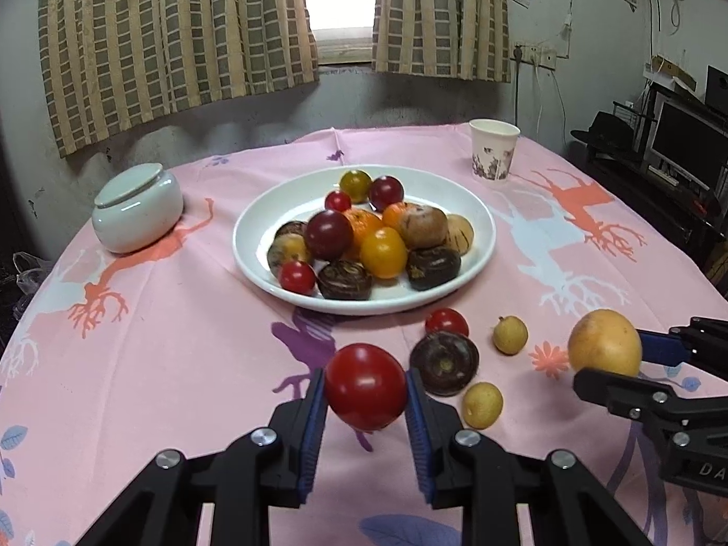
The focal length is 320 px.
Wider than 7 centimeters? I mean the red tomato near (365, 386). no
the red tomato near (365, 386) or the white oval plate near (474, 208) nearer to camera the red tomato
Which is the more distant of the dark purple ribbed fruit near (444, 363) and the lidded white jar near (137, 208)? the lidded white jar
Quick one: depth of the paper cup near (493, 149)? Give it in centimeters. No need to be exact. approx. 37 centimeters
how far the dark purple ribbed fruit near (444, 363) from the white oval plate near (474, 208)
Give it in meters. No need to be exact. approx. 0.20 meters
